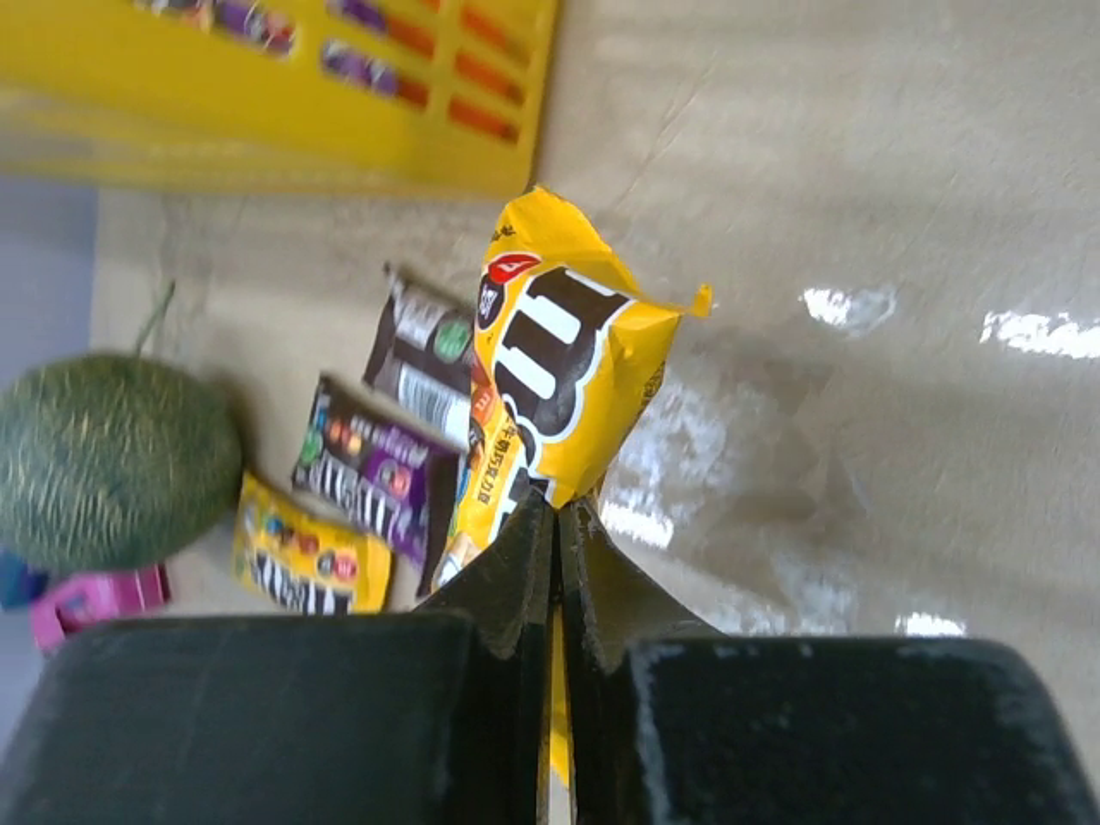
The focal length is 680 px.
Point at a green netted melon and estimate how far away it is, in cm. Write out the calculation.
Location: (121, 447)
Edges: (121, 356), (121, 568)
Apparent size = 568 - 356 = 212 px
Physical size ~ 10.7 cm
Distance from the camera = focal length * physical size / apparent size = 680 * 10.7 / 212 = 34.3 cm
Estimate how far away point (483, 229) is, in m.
0.29
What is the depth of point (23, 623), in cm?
56.4
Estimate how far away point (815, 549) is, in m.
0.21
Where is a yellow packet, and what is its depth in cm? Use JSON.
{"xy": [571, 344], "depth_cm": 12.2}
